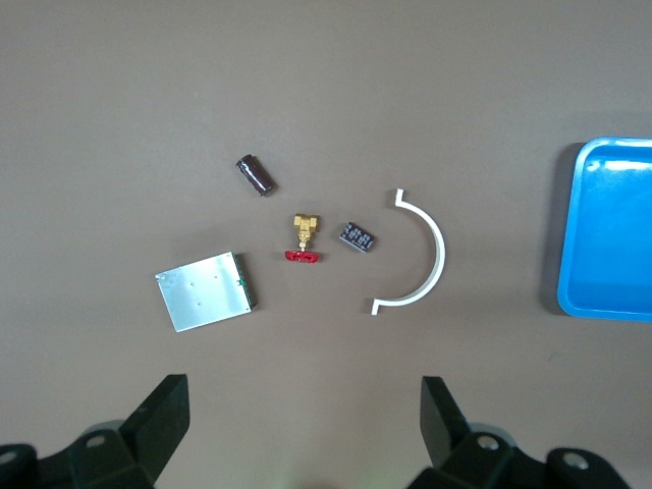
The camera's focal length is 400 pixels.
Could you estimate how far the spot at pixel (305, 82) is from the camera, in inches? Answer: 23.5 in.
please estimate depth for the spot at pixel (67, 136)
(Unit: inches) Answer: 24.8 in.
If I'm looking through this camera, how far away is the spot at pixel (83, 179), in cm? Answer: 63.8 cm.
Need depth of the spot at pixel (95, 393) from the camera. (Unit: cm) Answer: 69.0 cm.
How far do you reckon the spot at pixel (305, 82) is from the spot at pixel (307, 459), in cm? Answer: 62.6 cm.
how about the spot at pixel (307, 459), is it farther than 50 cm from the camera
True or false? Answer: True.
